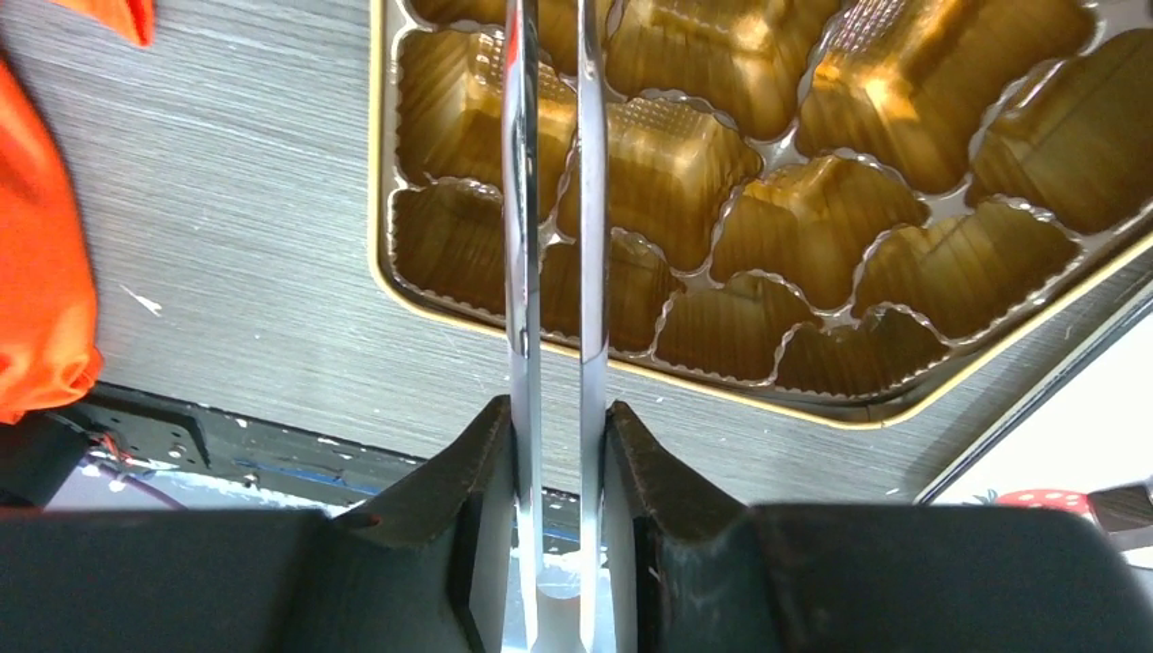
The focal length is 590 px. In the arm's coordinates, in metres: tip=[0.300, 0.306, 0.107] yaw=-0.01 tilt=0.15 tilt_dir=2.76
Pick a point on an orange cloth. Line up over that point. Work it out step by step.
Orange cloth: at (49, 357)
Spot straight below the gripper: (582, 275)
Gap right in the picture ≈ -0.288 m
Gap up in the picture ≈ -0.116 m
Picture right, in the arm's axes = (cos(yaw), sin(yaw)) = (cos(-0.01), sin(-0.01)) = (1.000, -0.010)
Picture up, in the arm's axes = (-sin(yaw), cos(yaw)) = (0.010, 1.000)
Move = gap right × picture right + gap up × picture up = -0.288 × (1.000, -0.010) + (-0.116) × (0.010, 1.000) = (-0.289, -0.113) m
Goal = tip + move = (0.300, 0.306) + (-0.289, -0.113) = (0.011, 0.193) m
Distance to move = √((-0.289)² + (-0.113)²) = 0.310 m
Lined up to begin with (within 0.02 m)? 0.310 ≥ 0.02, so no
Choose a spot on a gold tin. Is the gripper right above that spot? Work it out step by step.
Gold tin: at (883, 153)
Spot straight below the gripper: (582, 275)
Gap right in the picture ≈ 0.072 m
Gap up in the picture ≈ 0.050 m
Picture right, in the arm's axes = (cos(yaw), sin(yaw)) = (cos(-0.01), sin(-0.01)) = (1.000, -0.010)
Picture up, in the arm's axes = (-sin(yaw), cos(yaw)) = (0.010, 1.000)
Move = gap right × picture right + gap up × picture up = 0.072 × (1.000, -0.010) + 0.050 × (0.010, 1.000) = (0.072, 0.049) m
Goal = tip + move = (0.300, 0.306) + (0.072, 0.049) = (0.372, 0.355) m
Distance to move = √(0.072² + 0.049²) = 0.087 m
Lined up (within 0.02 m)? 0.087 ≥ 0.02, so no
